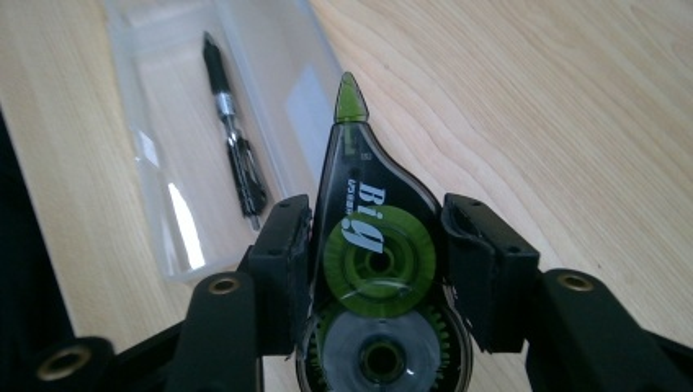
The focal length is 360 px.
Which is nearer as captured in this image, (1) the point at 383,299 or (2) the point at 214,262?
(1) the point at 383,299

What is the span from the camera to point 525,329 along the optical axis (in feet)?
0.224

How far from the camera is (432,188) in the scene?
0.210m

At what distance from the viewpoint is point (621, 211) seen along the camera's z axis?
20.5 centimetres

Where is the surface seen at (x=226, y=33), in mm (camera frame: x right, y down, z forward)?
(-85, -115, 251)

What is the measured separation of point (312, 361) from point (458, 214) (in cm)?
4.7

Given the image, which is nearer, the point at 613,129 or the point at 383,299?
the point at 383,299

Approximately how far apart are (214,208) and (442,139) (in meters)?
0.143

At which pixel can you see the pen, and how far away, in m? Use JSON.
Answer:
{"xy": [232, 142], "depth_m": 0.212}

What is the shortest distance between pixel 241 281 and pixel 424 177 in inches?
6.44

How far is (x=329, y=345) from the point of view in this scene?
0.079 metres

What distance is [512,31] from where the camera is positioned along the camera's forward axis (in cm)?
25.0

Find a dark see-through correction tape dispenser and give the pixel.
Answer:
(360,204)

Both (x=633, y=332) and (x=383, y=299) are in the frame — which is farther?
(x=383, y=299)

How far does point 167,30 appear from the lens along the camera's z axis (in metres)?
0.252

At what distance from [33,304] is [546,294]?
0.271m

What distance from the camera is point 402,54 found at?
24.3 cm

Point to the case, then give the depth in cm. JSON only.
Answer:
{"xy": [278, 74], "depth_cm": 23.9}

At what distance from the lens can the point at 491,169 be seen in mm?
214

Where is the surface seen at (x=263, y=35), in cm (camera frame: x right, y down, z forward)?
(-5.8, -11.4, 25.0)
